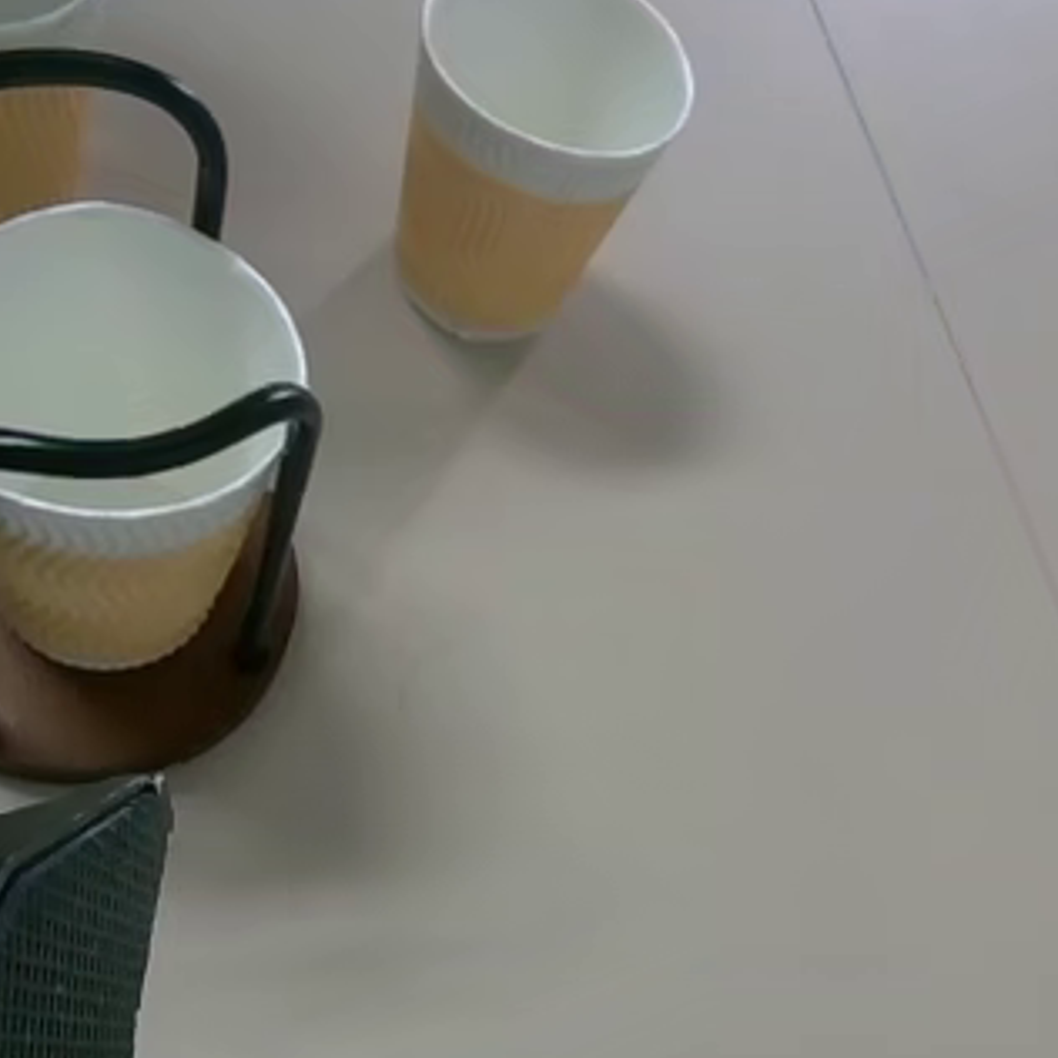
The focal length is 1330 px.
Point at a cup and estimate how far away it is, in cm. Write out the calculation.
Pixel: (557, 85)
Edge pixels: (408, 135), (651, 163)
Size in pixels = √((651 - 408)² + (163 - 135)²) = 245 px
Actual size ≈ 6.4 cm
Distance from the camera = focal length · actual size / size in pixels = 1330 · 6.4 / 245 = 34.7 cm
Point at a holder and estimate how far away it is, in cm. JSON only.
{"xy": [68, 721], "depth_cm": 30.7}
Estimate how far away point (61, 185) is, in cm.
34.6
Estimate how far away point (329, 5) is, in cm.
43.1
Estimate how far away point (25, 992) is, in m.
0.075
